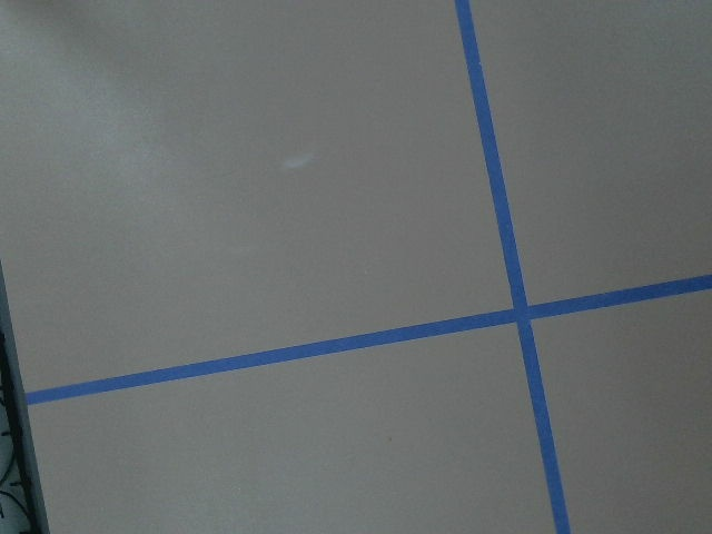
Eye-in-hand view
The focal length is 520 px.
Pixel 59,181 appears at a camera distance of 41.4 cm.
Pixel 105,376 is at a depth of 41.1 cm.
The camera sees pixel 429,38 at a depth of 38.0 cm.
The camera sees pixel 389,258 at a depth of 38.5 cm.
